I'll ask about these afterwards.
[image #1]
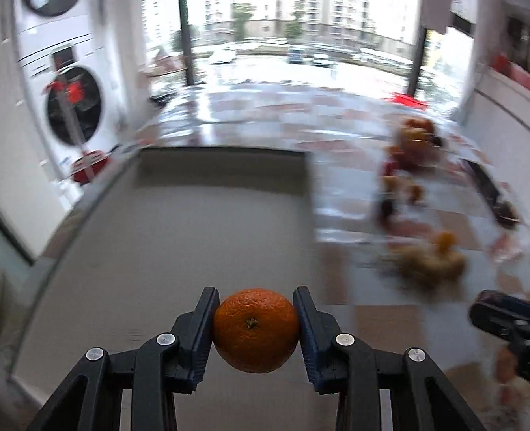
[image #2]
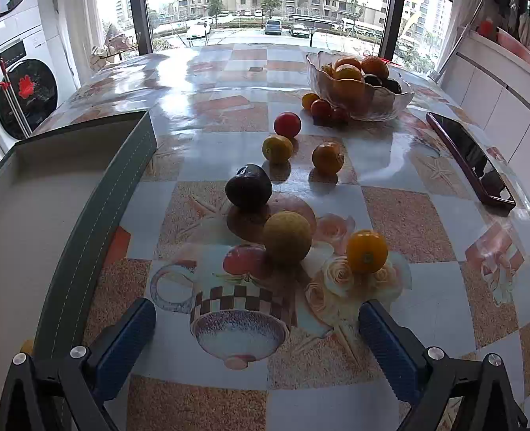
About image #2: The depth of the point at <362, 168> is 18.2 cm.
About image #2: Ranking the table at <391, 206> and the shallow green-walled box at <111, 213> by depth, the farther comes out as the table.
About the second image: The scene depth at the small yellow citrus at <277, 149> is 16.7 cm.
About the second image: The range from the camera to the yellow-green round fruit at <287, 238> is 11.5 cm.
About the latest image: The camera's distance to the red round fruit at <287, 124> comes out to 18.7 cm.
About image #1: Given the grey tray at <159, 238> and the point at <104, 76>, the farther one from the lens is the point at <104, 76>.
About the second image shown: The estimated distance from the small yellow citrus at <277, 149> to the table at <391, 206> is 9.1 cm.
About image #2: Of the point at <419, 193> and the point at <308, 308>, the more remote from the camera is the point at <419, 193>.
